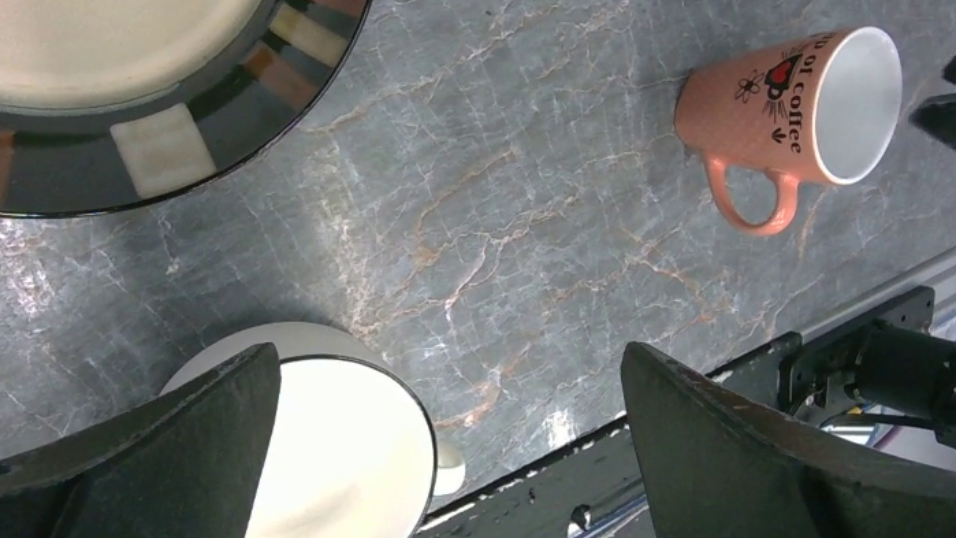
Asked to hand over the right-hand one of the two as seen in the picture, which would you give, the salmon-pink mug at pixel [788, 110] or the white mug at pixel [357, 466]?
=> the salmon-pink mug
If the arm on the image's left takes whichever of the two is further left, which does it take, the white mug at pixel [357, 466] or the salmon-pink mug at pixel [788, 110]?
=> the white mug
